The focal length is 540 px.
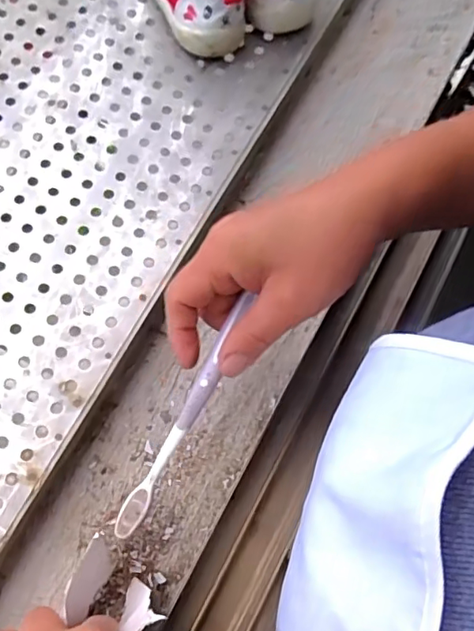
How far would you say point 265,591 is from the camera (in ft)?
1.005

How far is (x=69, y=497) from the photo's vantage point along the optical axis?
330 mm

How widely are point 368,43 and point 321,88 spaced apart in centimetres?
7.3

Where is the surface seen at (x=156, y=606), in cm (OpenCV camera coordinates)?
(-5.0, 18.5, 30.0)

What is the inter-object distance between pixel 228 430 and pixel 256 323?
0.342 ft

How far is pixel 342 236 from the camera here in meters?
0.292

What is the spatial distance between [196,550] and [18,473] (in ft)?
0.409

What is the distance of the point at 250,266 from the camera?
11.43 inches

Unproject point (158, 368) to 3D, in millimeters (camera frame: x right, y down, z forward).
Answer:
(-58, 44, 383)

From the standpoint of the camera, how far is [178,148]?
447mm

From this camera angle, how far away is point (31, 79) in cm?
46.5

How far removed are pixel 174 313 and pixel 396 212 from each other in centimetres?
12.3

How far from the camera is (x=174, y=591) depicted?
306 millimetres

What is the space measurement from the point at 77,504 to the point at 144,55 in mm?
355

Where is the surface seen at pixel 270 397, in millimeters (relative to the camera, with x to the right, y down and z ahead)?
(22, 65, 382)

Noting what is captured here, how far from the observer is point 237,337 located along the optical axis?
302 mm

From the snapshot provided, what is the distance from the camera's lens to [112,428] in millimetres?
357

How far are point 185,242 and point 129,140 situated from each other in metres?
0.098
